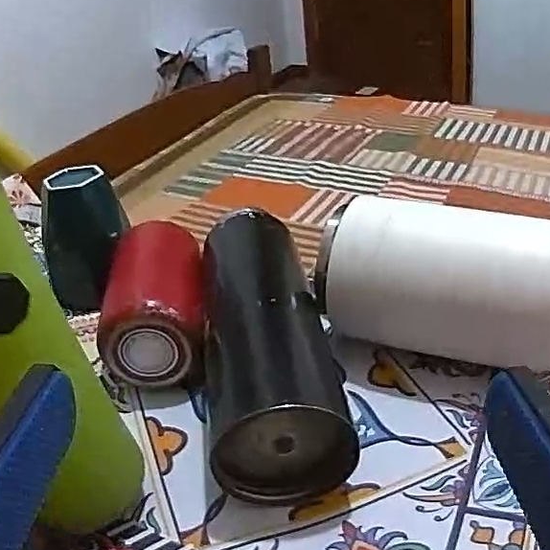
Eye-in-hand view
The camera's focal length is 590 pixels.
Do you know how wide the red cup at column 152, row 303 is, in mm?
Roughly 55 mm

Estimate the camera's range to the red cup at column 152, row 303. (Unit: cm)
Roughly 30.6 cm

